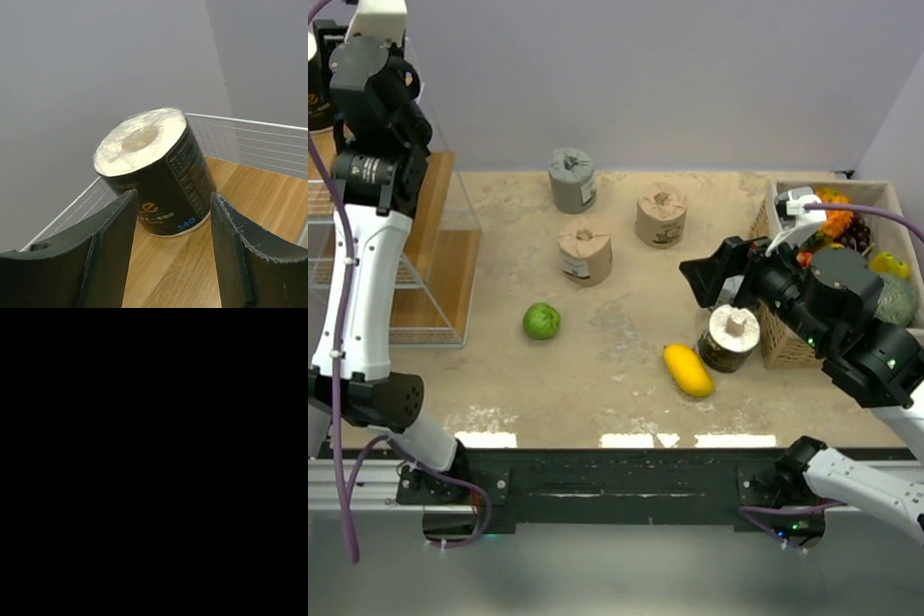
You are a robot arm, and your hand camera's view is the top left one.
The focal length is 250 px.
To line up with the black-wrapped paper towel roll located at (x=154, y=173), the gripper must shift left.
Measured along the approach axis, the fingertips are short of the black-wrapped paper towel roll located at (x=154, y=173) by 2 inches.
